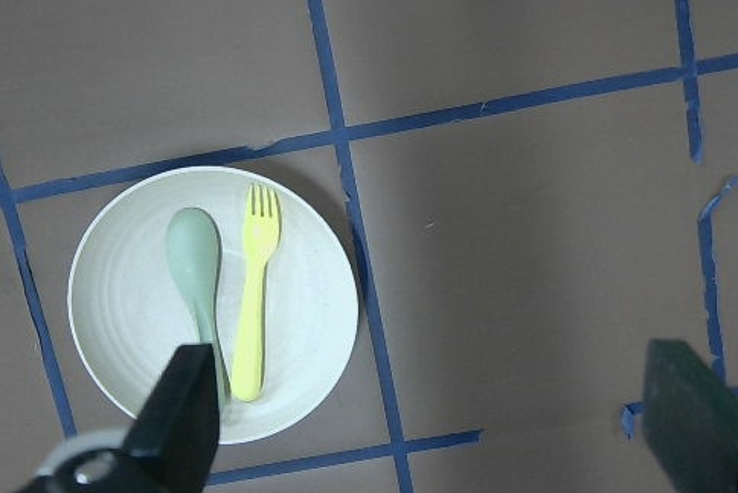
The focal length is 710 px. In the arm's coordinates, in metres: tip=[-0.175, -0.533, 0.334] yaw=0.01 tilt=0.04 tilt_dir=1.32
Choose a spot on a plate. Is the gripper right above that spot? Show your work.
Plate: at (127, 310)
Spot straight below the gripper: (400, 162)
Gap right in the image ≈ -0.197 m
Gap up in the image ≈ -0.104 m
Image right, in the arm's axes = (cos(yaw), sin(yaw)) = (cos(0.01), sin(0.01)) = (1.000, 0.010)
Image up, in the arm's axes = (-sin(yaw), cos(yaw)) = (-0.010, 1.000)
Move = gap right × image right + gap up × image up = -0.197 × (1.000, 0.010) + (-0.104) × (-0.010, 1.000) = (-0.196, -0.106) m
New position = tip + move = (-0.175, -0.533) + (-0.196, -0.106) = (-0.371, -0.639) m
Distance to move = √((-0.196)² + (-0.106)²) = 0.223 m
Lined up (within 0.02 m)? 0.223 ≥ 0.02, so no
